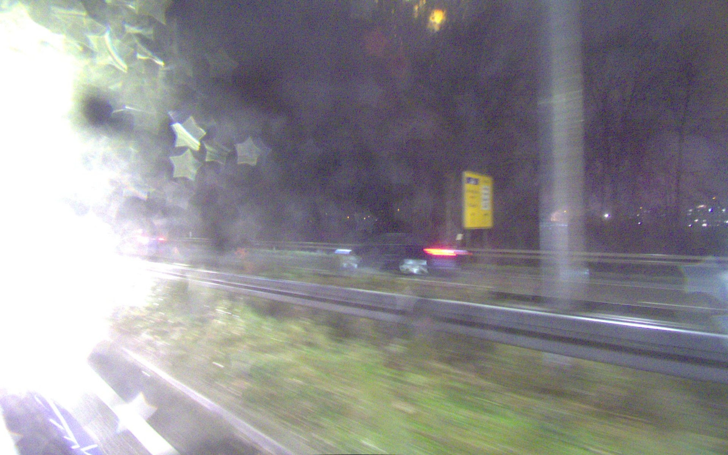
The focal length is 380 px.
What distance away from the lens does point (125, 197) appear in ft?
184

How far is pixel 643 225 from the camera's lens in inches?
544

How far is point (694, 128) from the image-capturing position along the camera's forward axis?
3348cm

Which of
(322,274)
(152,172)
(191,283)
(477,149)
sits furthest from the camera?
(152,172)

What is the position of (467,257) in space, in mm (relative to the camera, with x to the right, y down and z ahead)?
(3167, 885, 10952)

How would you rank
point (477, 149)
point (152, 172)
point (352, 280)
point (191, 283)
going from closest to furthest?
point (191, 283) → point (352, 280) → point (477, 149) → point (152, 172)

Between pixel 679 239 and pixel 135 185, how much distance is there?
221 ft

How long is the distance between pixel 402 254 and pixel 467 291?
8.04 ft

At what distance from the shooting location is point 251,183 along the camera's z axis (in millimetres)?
62157

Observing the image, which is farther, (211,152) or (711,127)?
(211,152)

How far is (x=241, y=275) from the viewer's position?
560 cm

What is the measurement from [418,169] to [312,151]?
25.5 m

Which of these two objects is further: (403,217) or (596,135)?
(596,135)

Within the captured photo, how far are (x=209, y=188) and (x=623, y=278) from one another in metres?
62.3

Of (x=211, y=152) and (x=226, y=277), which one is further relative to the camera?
(x=211, y=152)

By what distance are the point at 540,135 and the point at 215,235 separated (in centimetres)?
3716

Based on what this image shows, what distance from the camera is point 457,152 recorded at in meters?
25.1

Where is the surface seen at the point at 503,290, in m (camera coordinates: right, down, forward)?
(3.42, 1.47, 8.90)

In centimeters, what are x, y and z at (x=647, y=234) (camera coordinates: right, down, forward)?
(1049, 29, 1370)

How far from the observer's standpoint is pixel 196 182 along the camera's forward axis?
7754cm

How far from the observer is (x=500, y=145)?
25.1m

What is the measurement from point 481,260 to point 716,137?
111ft

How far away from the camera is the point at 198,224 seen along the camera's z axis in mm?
39373
